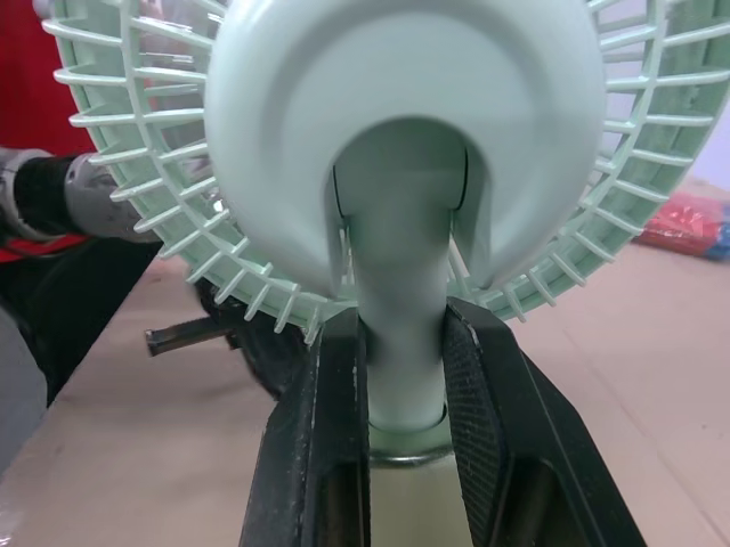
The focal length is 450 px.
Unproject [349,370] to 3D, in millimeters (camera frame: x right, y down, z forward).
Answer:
(-2, 13, 67)

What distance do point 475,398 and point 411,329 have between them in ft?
0.07

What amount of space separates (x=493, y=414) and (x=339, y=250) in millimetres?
32

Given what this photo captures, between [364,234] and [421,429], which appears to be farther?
[421,429]

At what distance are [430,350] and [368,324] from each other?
0.01 m

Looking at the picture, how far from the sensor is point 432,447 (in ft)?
0.34

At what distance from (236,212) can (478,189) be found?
3.3 centimetres

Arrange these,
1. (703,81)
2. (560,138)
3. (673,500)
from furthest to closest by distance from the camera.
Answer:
1. (673,500)
2. (703,81)
3. (560,138)

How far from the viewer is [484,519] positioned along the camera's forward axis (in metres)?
0.07

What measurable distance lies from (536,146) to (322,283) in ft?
0.11

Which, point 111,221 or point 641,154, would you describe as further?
point 111,221

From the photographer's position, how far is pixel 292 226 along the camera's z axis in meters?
0.06

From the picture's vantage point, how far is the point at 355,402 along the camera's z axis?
2.52 inches

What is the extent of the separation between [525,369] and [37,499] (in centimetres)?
30.0

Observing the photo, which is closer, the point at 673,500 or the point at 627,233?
the point at 627,233

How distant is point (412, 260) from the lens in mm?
74

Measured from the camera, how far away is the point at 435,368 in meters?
0.10

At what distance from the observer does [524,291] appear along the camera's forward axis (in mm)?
109

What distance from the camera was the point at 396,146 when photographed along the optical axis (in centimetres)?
6.1

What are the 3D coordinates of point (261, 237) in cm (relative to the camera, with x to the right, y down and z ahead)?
(-1.4, -0.6, 6.2)

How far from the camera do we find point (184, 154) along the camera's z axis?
0.310 ft

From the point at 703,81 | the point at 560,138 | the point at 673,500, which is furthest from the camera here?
the point at 673,500

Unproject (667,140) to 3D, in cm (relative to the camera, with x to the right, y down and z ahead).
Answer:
(6.1, -2.8, 9.1)
